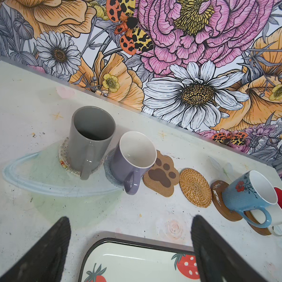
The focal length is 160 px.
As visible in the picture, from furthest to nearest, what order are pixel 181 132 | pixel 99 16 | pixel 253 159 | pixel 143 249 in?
pixel 253 159
pixel 181 132
pixel 99 16
pixel 143 249

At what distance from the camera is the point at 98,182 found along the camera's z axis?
353 millimetres

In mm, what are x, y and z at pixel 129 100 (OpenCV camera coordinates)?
(-43, -138, 564)

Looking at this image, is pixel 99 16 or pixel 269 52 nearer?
pixel 99 16

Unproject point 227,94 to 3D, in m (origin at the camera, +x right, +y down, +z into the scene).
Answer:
(0.285, -0.144, 0.539)

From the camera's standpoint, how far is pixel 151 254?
31.2cm

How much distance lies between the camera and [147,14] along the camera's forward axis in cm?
38.4

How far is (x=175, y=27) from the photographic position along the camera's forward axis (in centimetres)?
40.3

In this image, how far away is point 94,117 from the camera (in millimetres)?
319

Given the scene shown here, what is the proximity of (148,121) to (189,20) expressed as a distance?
28.5 centimetres

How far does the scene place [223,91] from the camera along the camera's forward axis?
531 millimetres

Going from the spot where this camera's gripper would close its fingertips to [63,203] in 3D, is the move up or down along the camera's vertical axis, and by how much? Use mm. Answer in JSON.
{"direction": "down", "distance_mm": 64}

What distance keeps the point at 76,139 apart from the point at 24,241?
0.562ft

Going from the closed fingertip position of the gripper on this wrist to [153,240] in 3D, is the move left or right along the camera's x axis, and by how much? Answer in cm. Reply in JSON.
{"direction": "right", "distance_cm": 3.0}

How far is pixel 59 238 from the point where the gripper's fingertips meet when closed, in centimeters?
3.9

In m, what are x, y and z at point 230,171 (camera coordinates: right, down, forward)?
(0.319, 0.102, 0.594)

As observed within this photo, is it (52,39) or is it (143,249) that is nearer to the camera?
(143,249)

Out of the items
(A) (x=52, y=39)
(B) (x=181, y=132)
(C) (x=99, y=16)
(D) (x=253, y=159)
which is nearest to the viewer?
(C) (x=99, y=16)

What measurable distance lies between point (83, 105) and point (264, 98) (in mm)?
588

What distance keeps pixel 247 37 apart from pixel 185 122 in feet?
0.974

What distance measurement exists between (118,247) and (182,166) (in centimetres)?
29.3

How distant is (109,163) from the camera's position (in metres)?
0.387

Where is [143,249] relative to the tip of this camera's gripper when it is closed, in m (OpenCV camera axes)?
(0.010, 0.142, 0.210)

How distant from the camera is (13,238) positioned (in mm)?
242

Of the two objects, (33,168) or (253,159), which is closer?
(33,168)

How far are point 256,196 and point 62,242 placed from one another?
1.462 ft

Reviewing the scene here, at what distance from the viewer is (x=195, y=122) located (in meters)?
0.633
